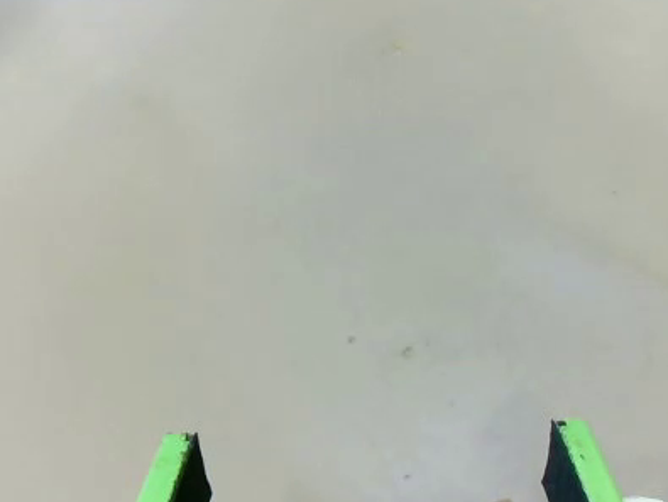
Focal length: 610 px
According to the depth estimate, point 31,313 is 34.6 centimetres from the camera.
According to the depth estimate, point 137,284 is 33.0 centimetres from the camera.
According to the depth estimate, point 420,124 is 32.8 centimetres from the camera.
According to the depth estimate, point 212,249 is 32.6 centimetres from the camera.
